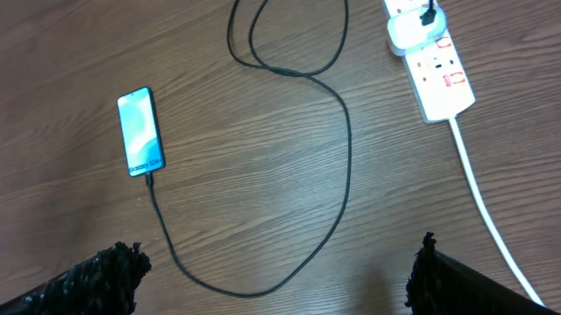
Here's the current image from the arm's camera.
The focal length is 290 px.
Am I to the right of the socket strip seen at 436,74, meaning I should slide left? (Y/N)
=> N
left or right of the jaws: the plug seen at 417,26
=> right
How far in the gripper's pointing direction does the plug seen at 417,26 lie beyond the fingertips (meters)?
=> 0.334 m
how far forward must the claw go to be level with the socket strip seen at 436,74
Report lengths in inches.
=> 12.9 in
